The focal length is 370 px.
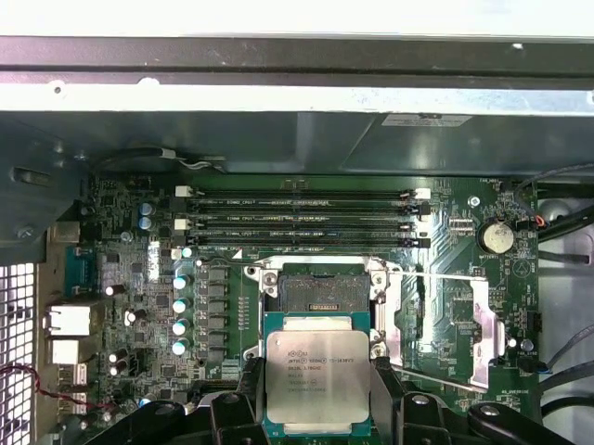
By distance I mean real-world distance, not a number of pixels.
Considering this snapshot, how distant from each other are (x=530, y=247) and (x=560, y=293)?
46mm

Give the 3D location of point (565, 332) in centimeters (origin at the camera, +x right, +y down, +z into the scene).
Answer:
(19.0, 7.4, 25.5)

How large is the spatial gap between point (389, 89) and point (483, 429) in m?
0.095

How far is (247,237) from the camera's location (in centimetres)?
24.0

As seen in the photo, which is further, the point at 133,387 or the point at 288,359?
the point at 133,387

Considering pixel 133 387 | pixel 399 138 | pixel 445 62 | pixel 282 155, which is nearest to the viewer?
pixel 445 62

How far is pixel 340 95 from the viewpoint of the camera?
0.092 m

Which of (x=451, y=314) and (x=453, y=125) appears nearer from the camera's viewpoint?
(x=453, y=125)

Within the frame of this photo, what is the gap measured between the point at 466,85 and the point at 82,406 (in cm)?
26.2

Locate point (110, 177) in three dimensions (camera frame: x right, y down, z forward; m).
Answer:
(-0.122, -0.033, 0.242)

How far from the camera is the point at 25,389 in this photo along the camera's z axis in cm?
19.6

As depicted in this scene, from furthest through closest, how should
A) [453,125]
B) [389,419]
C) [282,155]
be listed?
[282,155] → [453,125] → [389,419]

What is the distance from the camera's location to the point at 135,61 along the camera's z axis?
9.1 cm

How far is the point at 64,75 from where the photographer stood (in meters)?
0.092

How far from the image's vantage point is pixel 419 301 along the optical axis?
0.241 metres

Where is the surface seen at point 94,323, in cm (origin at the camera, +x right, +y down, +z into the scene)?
(-12.1, 5.7, 21.8)

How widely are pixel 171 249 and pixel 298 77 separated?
176 millimetres

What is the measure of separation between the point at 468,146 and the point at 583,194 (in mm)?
154

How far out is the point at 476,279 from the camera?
0.648 ft

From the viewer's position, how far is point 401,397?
4.40 inches

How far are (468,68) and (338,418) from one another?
0.444 feet

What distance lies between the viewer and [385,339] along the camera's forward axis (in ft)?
0.765

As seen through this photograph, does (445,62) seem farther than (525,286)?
No
